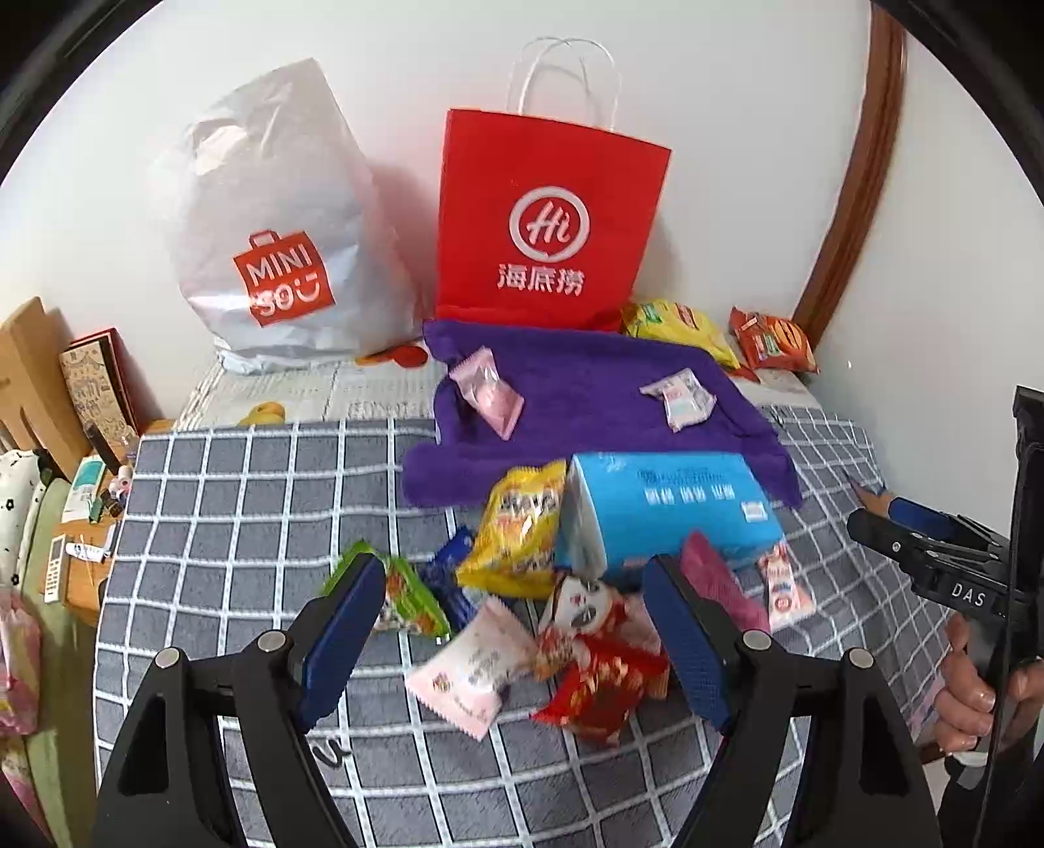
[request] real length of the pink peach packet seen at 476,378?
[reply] approx. 8 cm
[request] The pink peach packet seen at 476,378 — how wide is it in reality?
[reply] approx. 4 cm
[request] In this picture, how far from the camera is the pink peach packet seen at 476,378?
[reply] approx. 34 cm
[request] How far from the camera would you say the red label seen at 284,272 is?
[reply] approx. 31 cm
